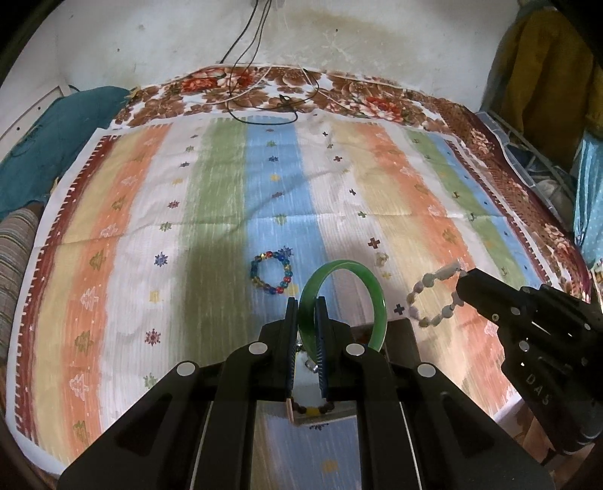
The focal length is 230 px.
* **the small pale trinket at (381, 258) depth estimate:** 345 millimetres
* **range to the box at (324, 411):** 213 millimetres
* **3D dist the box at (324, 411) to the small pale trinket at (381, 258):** 234 millimetres
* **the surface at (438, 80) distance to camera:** 754 millimetres
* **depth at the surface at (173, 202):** 352 millimetres
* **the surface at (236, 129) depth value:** 510 millimetres
